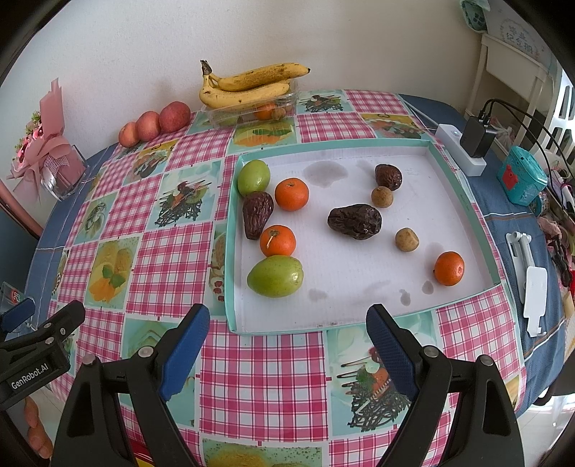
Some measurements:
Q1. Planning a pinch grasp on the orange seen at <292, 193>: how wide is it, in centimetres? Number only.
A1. 4

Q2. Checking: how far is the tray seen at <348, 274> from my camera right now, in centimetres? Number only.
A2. 21

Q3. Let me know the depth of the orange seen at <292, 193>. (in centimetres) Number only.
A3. 23

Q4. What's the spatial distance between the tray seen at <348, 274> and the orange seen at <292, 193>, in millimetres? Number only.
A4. 104

